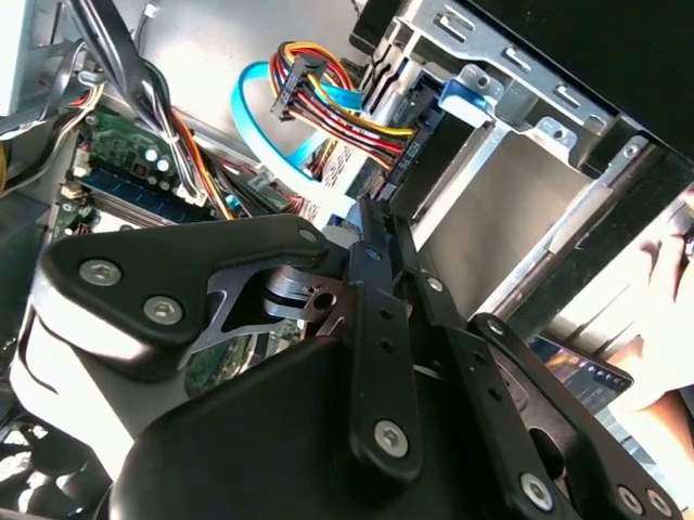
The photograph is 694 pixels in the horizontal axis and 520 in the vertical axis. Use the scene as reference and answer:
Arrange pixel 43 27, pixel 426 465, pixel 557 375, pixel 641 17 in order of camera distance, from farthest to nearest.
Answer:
1. pixel 557 375
2. pixel 43 27
3. pixel 641 17
4. pixel 426 465

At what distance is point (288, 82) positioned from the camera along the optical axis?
5.84 inches

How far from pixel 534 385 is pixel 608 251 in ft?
0.29

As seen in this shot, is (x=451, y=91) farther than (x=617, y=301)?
No

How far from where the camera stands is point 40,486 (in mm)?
296

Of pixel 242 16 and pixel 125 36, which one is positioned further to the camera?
pixel 242 16

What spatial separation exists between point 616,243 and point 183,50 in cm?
27.3

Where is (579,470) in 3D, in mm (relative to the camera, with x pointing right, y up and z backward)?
(47, -43, -85)

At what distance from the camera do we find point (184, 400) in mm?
70

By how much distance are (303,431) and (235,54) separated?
0.28 meters

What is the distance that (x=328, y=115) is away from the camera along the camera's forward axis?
0.15 m

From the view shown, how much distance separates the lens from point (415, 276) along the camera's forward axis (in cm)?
12.4

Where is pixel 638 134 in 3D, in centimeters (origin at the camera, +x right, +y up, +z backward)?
(10.1, 4.2, -14.6)

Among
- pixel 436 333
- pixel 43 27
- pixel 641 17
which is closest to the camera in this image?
pixel 436 333

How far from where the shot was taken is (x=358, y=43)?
0.13 metres

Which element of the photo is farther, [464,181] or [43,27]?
[43,27]

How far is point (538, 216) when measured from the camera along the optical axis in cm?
20.4

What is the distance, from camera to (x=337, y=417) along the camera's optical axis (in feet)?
0.23

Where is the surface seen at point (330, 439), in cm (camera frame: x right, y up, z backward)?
(-0.2, -2.9, -6.7)

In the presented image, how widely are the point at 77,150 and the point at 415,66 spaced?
0.806 ft

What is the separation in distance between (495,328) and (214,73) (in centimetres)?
25.7

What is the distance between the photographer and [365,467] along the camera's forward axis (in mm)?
59

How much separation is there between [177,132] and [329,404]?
0.21 meters
